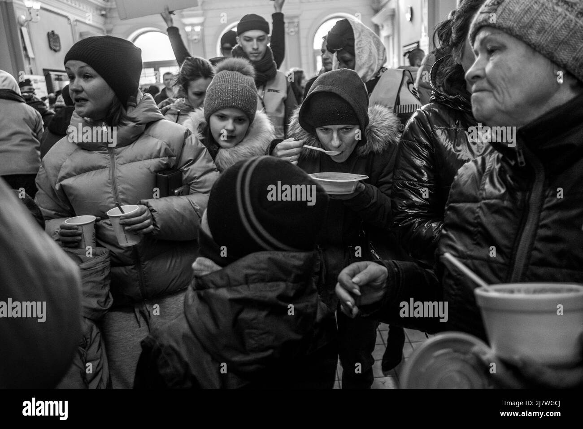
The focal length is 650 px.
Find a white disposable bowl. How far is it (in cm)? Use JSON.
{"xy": [338, 181], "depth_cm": 169.1}
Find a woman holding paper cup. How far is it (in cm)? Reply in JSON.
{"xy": [129, 181], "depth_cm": 177.0}
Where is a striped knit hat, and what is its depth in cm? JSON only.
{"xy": [266, 207], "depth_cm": 126.1}
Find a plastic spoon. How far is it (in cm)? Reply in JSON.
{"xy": [467, 271], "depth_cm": 101.0}
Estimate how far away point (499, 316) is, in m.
0.967
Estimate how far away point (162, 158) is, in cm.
181.5
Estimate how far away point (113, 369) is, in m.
1.717
